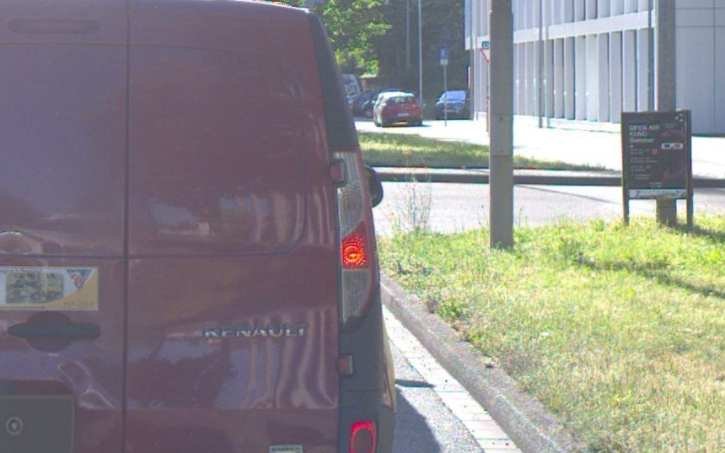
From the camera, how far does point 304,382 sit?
7.55 meters

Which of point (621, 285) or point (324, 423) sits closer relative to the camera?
point (324, 423)

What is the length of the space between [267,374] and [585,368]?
273 inches

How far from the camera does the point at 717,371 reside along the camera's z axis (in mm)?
14101

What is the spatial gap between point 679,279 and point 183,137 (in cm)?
1292

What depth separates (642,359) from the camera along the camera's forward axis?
14260 millimetres

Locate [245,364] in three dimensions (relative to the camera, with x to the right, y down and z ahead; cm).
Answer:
(-30, 36, 751)

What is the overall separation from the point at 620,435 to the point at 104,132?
456cm

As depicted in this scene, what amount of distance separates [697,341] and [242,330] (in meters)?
8.03

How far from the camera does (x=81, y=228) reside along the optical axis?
24.4ft

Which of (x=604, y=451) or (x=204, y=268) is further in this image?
(x=604, y=451)

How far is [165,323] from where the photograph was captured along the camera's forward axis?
24.6 feet

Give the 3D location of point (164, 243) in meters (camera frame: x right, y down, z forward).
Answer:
(-0.51, 0.04, 7.51)

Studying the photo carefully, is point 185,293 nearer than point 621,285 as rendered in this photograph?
Yes

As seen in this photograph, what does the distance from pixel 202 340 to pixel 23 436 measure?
53 cm

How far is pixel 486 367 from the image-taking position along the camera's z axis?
14859 mm

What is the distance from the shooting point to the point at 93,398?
7.32m

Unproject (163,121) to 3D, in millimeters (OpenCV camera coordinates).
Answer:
(-513, -268, 7477)

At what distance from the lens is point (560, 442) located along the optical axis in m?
12.0

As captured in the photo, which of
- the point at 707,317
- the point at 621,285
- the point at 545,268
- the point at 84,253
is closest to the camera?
the point at 84,253

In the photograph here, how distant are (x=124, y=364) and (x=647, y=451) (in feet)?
12.7

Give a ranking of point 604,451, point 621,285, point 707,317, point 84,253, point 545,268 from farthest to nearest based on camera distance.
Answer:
point 545,268, point 621,285, point 707,317, point 604,451, point 84,253

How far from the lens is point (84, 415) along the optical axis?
7.48 metres
